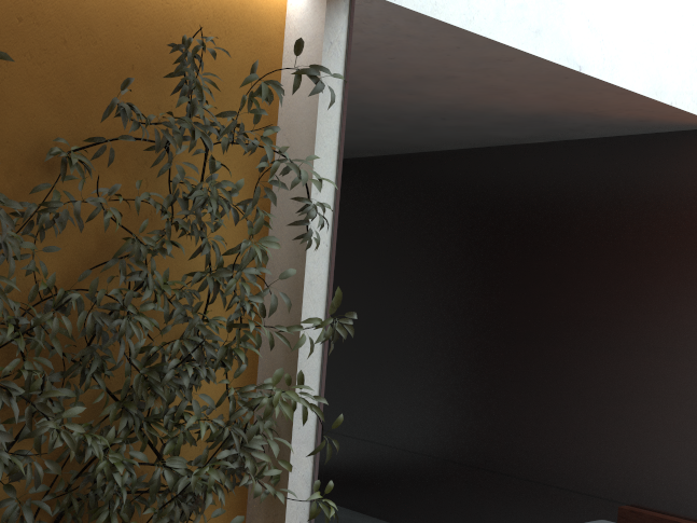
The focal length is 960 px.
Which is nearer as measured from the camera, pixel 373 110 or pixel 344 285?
pixel 373 110

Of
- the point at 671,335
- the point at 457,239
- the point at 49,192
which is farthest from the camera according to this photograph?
the point at 457,239

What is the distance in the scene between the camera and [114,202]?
11.1 ft

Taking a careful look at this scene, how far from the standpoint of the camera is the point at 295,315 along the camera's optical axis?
3661 mm

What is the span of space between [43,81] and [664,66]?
3.49 metres

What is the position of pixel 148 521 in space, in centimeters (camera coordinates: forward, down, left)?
(325, 89, 68)

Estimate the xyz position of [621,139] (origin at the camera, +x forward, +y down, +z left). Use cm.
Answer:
(634, -81, -181)

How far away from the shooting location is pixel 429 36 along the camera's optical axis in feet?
14.3

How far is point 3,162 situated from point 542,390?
448 centimetres

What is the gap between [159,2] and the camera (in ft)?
11.4

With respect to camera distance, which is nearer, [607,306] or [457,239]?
[607,306]

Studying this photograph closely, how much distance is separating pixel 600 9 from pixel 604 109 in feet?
2.78

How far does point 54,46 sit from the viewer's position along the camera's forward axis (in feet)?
10.6

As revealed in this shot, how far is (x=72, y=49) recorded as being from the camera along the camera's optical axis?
3.27 meters

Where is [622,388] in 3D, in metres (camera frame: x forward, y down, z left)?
(6.18, 0.83, -1.78)

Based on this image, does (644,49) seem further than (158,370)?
Yes

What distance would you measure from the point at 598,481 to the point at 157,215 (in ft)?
13.0

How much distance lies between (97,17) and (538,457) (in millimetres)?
4532

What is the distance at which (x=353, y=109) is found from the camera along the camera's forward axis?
6193mm

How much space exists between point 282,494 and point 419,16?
80.9 inches

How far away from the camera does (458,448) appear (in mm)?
7171

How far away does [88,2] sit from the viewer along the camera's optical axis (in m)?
3.30

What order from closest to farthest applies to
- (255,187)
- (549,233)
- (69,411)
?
1. (69,411)
2. (255,187)
3. (549,233)
